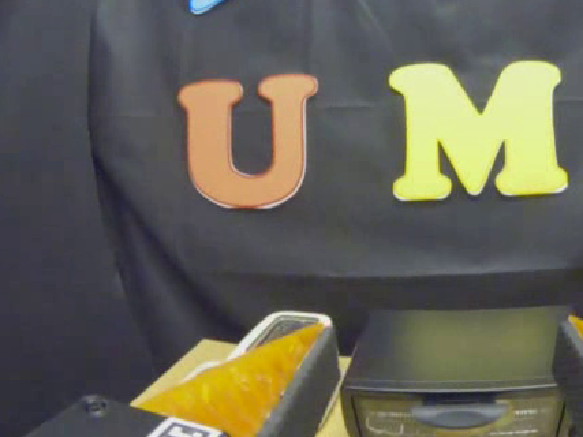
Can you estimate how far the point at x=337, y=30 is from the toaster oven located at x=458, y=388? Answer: around 74.5 centimeters
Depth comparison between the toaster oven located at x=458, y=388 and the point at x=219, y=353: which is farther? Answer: the point at x=219, y=353
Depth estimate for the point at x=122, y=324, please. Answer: around 101.5 centimeters
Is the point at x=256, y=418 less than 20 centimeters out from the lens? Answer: yes
